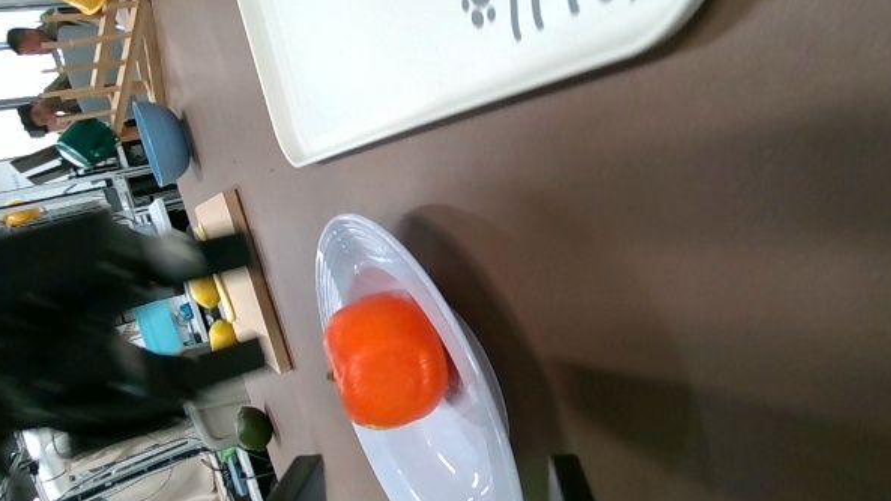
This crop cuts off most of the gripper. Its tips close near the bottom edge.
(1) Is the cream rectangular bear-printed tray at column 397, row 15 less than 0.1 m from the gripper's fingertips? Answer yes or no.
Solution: No.
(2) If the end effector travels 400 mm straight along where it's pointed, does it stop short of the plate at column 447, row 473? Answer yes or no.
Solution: No.
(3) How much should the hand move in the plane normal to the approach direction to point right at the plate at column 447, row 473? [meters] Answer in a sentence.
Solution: The in-plane displacement from the gripper axis to the plate at column 447, row 473 amounts to 0.005 m left and 0.087 m down.
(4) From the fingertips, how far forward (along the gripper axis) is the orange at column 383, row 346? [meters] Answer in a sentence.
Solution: Looking down the gripper's axis, the fingertips are behind the orange at column 383, row 346 by 0.114 m.
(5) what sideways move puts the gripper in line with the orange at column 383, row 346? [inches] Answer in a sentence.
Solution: The side-to-side move that centers the gripper on the orange at column 383, row 346 is 1.2 in left.
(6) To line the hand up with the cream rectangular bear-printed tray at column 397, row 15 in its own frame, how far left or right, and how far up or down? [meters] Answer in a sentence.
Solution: The in-plane displacement from the gripper axis to the cream rectangular bear-printed tray at column 397, row 15 amounts to 0.023 m left and 0.160 m up.
